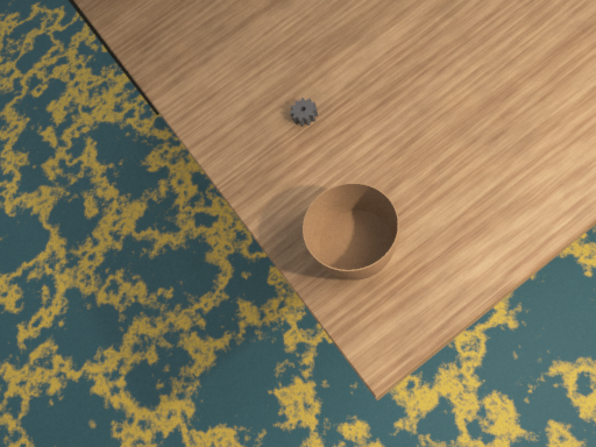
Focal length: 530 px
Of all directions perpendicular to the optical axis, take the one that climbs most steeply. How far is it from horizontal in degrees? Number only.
27
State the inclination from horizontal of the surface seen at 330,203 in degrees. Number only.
82
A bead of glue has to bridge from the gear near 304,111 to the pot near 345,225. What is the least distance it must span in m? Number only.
0.140
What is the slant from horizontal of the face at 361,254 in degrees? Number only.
0
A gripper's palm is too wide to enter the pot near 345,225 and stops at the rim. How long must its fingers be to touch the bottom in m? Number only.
0.055
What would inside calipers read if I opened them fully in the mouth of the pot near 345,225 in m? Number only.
0.106
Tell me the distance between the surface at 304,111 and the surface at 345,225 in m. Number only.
0.179
